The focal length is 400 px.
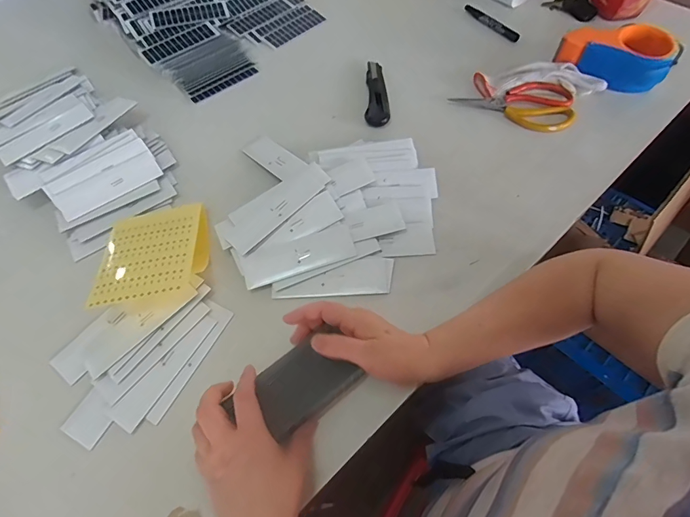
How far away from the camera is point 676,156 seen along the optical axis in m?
0.853

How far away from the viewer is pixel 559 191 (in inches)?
21.18

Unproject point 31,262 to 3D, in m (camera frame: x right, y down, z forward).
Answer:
(-0.451, 0.006, 0.577)

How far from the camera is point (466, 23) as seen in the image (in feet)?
2.361

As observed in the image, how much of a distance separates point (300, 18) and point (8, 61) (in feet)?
1.869

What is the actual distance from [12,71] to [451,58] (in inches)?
32.04

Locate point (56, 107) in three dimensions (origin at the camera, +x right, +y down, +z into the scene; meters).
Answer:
(-0.440, -0.230, 0.612)

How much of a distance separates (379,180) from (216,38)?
0.429m

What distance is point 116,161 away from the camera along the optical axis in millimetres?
563

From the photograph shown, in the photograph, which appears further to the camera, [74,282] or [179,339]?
[74,282]

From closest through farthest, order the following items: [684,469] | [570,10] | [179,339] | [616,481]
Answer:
1. [684,469]
2. [616,481]
3. [179,339]
4. [570,10]

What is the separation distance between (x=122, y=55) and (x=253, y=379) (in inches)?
27.43

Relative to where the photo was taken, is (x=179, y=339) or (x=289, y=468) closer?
(x=289, y=468)

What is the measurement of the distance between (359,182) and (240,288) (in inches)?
8.06

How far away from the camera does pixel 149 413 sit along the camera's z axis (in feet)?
1.352

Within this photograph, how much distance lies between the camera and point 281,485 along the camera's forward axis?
1.053 feet

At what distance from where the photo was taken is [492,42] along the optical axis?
69.7 centimetres

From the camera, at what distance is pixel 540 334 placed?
0.376 meters

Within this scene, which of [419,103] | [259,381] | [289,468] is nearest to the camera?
[289,468]

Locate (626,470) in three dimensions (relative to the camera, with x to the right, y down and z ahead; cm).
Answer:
(17.4, 13.2, 24.2)

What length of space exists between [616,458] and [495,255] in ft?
0.890

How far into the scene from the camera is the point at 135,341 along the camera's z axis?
44.8 cm

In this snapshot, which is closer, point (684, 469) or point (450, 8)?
point (684, 469)
